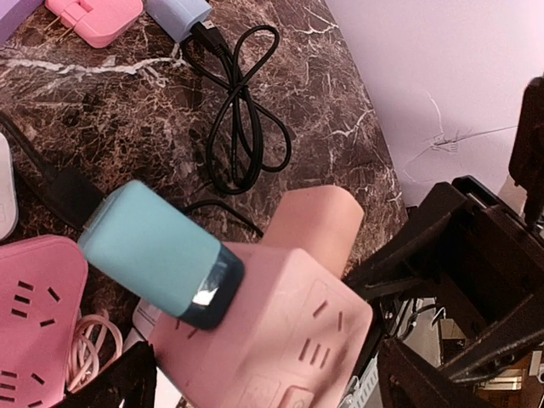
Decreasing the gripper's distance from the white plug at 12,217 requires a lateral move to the left.
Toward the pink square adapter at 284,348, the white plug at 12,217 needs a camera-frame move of 12.6 cm right, 3.6 cm down and 2.5 cm back.
